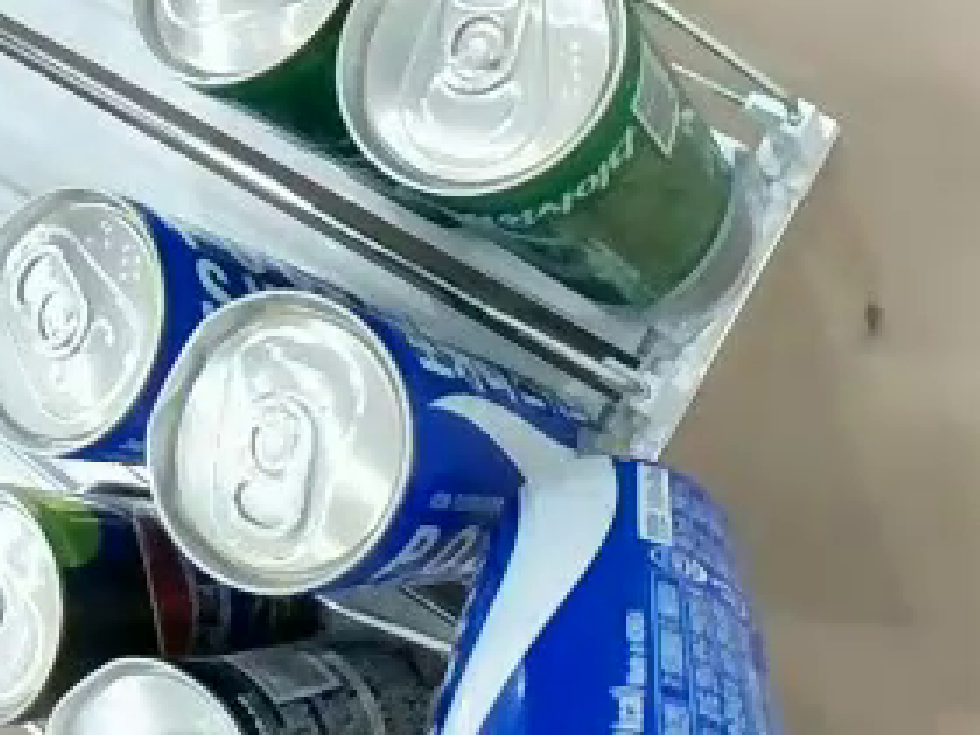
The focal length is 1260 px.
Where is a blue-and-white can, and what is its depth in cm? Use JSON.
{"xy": [334, 449], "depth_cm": 20.9}
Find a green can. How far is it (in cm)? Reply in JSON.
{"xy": [505, 85], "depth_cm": 20.5}
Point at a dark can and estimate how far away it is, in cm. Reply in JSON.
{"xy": [22, 589], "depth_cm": 24.4}
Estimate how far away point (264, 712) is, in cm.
23.6
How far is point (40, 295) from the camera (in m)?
0.227
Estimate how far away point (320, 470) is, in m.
0.209
